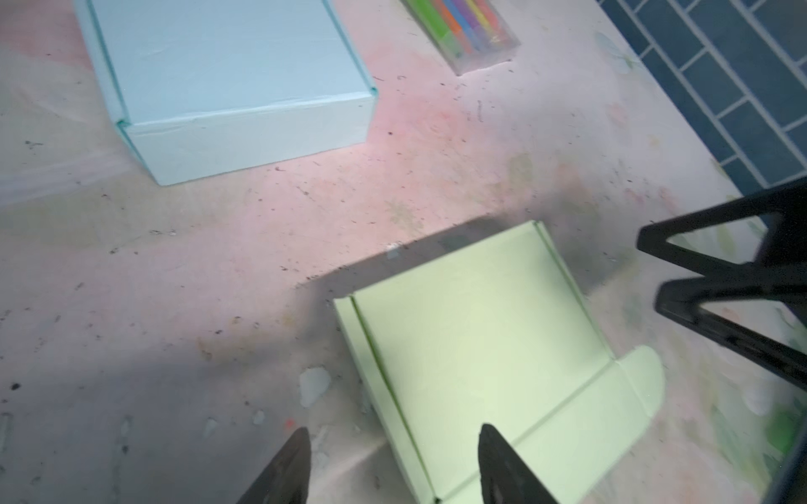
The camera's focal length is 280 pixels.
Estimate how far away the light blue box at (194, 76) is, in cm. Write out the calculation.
Real span ≈ 15.3 cm
Edges: (103, 96), (350, 43)
Span in the image = √((350 − 103)² + (96 − 43)²) = 253 px
Distance from the camera = focal length × real span ÷ span in the image = 280 × 15.3 ÷ 253 = 16.9 cm
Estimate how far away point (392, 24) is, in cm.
30.2
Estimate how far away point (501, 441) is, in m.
0.083
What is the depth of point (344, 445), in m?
0.165
